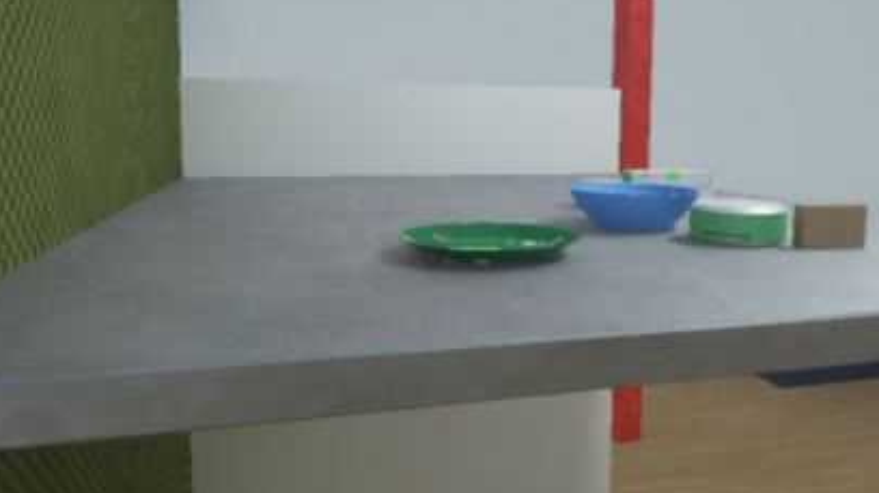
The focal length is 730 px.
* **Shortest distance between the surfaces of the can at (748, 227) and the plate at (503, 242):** 12.1cm
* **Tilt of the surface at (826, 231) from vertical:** 0 deg
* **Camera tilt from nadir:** 80 deg
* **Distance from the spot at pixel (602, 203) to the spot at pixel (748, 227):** 14.1cm
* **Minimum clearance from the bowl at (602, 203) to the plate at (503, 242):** 8.3cm
